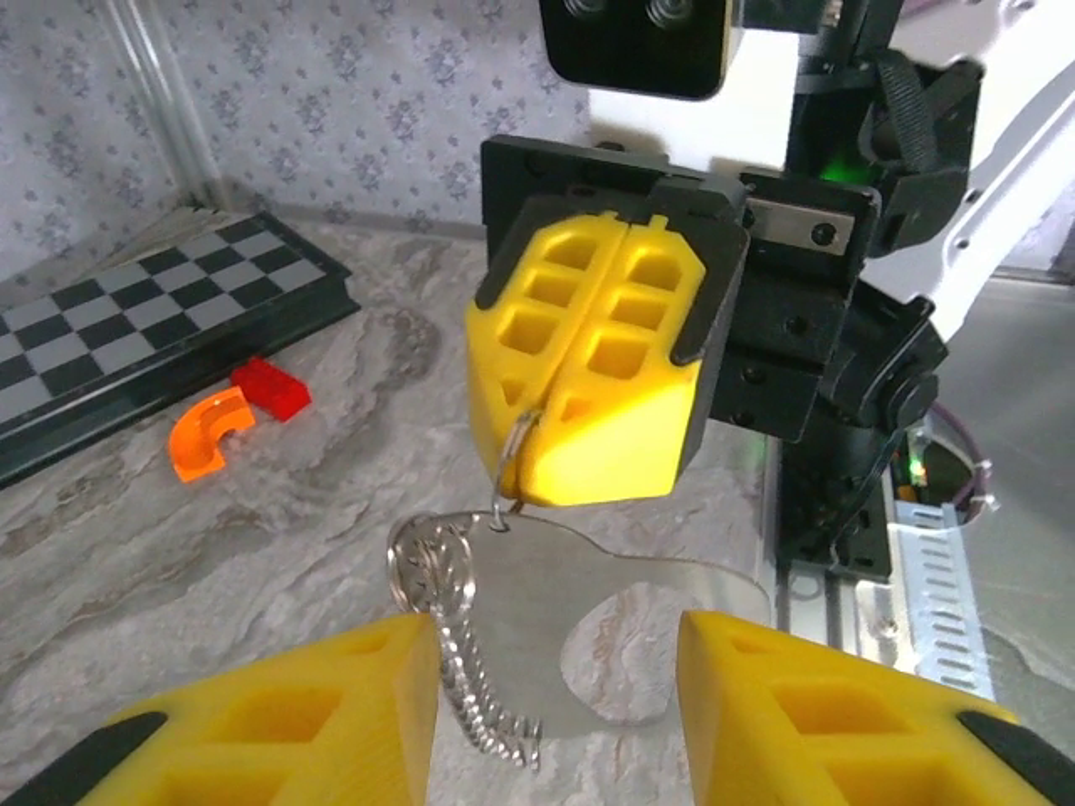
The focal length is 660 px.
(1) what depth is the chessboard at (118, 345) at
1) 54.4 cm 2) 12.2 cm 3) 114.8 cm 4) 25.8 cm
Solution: 1
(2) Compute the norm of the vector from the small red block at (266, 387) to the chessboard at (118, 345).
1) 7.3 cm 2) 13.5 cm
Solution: 2
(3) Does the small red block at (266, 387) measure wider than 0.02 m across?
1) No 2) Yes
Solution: 2
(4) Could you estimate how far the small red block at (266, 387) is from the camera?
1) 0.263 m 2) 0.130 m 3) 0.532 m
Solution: 3
